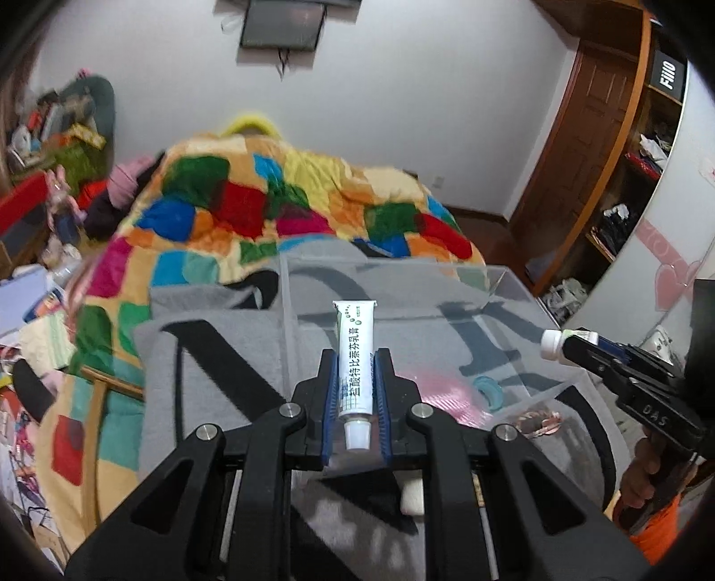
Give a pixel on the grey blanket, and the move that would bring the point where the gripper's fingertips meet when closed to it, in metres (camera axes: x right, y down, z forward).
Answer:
(214, 357), offset (-0.122, 0.024, 0.077)

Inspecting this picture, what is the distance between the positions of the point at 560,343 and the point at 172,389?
12.01 inches

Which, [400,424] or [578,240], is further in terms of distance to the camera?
[578,240]

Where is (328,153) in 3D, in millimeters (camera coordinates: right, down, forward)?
(-181, -832, 1532)

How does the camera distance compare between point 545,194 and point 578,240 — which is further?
point 545,194

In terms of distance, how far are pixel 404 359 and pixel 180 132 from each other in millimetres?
1656

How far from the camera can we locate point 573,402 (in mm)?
239

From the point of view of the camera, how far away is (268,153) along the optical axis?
0.653 meters

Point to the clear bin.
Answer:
(496, 286)

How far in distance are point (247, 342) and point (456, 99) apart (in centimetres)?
190.8

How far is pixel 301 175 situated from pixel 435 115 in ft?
4.306

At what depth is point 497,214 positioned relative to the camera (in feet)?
7.452

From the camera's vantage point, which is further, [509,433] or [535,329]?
[535,329]

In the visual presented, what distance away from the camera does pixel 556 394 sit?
6.56 inches

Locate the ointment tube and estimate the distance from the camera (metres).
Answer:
(355,357), 0.112 metres

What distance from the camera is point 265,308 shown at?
0.385m

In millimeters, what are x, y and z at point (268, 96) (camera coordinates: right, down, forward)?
(-486, -1048, 1164)

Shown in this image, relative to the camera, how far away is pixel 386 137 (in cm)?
154.1

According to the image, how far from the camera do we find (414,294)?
0.280 metres

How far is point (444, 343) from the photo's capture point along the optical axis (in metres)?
0.285
